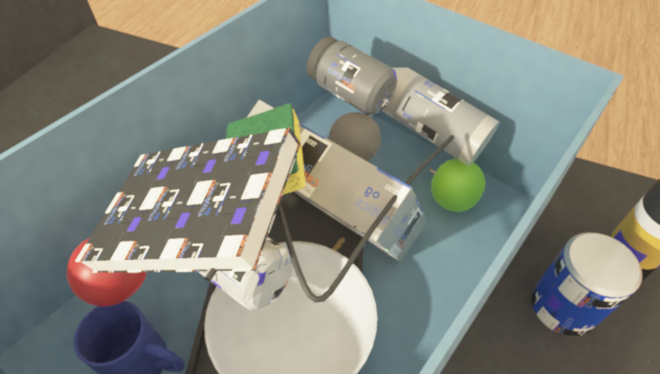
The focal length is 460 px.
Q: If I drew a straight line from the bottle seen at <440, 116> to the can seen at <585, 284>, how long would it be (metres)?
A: 0.243 metres
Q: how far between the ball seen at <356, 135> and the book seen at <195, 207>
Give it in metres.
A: 0.229 metres
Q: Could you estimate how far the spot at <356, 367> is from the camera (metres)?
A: 0.455 metres
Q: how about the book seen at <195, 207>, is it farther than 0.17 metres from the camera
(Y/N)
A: Y
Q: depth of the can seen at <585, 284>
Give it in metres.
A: 0.452 metres
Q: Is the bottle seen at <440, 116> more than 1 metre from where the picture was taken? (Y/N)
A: N
